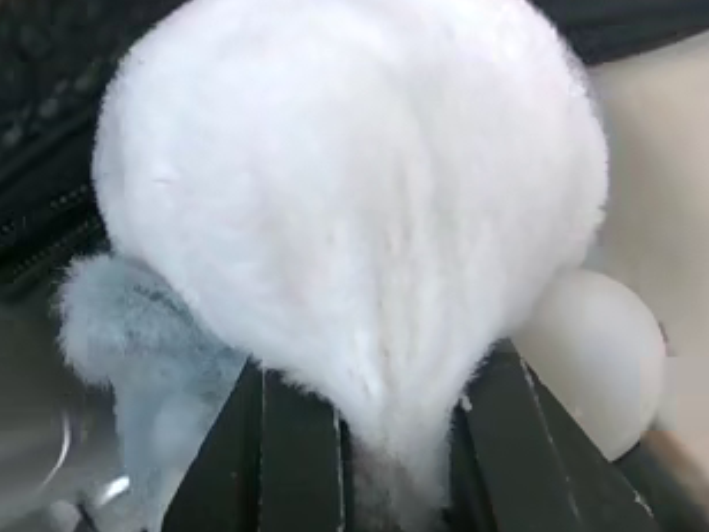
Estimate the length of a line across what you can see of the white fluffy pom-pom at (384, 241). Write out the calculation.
Physical size ≈ 4.6 cm
Opposite edges: (109, 232), (587, 249)
Size in the image = √((587 − 109)² + (249 − 232)²) = 478 px
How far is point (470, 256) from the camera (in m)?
0.074
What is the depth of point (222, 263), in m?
0.075
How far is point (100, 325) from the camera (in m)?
0.096
